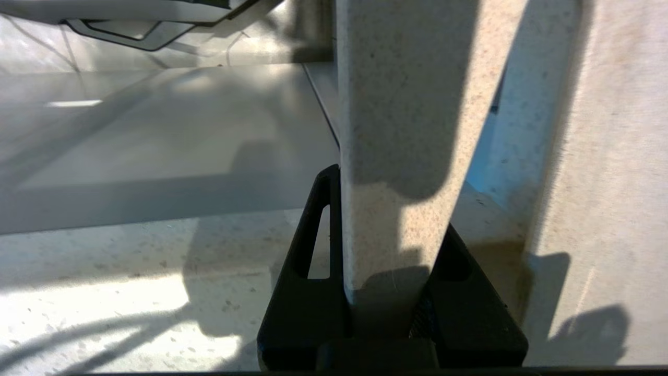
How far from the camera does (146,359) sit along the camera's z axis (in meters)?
0.14

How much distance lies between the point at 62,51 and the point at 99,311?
2.749 feet

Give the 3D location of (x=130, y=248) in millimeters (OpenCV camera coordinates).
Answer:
(-84, 24, 137)

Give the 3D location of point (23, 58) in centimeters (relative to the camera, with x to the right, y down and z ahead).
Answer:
(-67.3, -28.4, 72.4)

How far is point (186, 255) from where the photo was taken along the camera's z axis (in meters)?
0.14

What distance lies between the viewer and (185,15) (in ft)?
1.90

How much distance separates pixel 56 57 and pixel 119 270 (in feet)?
2.79

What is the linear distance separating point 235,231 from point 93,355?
7.7cm

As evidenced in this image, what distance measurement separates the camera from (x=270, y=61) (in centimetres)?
76.8

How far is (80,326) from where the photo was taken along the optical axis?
0.437 ft

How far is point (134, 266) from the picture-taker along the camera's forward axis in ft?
0.43

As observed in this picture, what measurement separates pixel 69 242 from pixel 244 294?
0.08 m

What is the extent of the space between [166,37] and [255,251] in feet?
2.08

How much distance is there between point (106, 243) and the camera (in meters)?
0.14

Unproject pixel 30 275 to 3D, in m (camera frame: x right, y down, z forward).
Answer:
(-0.115, 0.032, 0.127)

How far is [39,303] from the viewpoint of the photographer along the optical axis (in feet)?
0.41

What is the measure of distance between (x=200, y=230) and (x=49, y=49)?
2.796 ft

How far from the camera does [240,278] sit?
135mm

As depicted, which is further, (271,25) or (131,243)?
(271,25)
